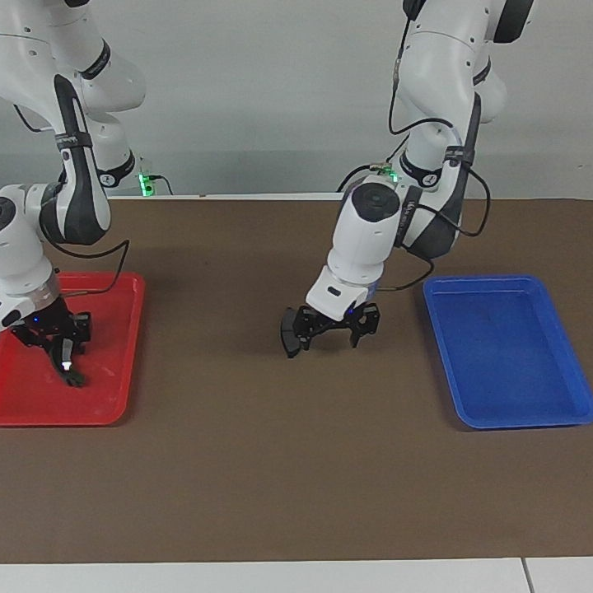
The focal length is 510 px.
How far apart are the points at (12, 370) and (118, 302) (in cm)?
23.4
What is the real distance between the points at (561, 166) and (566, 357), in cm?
136.3
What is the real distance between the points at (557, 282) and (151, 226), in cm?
92.0
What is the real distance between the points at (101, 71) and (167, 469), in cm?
80.5
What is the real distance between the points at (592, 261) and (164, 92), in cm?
135.6
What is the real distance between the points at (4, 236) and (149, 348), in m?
0.367
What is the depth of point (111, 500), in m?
0.832
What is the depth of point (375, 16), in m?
1.512
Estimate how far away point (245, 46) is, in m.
1.569
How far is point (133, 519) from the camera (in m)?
0.814
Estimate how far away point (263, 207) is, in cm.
122.7
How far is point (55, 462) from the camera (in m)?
0.864
